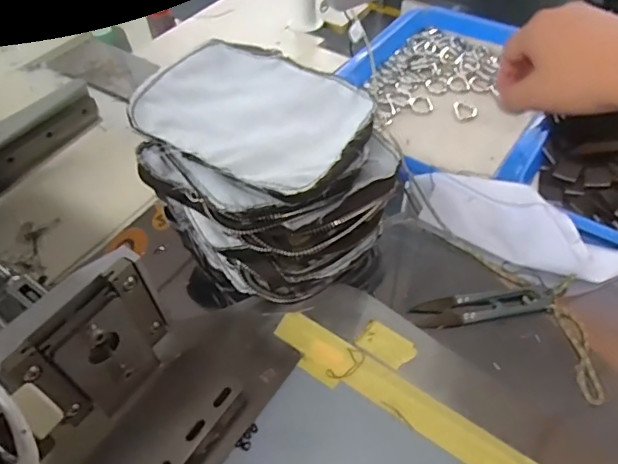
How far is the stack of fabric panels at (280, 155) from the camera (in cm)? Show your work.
Edge pixels: (198, 47), (346, 272)
Physical size ≈ 19.9 cm
Apparent size = √((346 - 198)² + (272 - 47)²) = 269 px
Focal length ≈ 500 px
Depth = focal length × physical size / apparent size = 500 × 19.9 / 269 = 37.0 cm
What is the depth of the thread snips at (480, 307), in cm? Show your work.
Edge pixels: (406, 318), (552, 291)
Physical size ≈ 11.0 cm
Apparent size = √((552 - 406)² + (318 - 291)²) = 148 px
Depth = focal length × physical size / apparent size = 500 × 11.0 / 148 = 37.2 cm
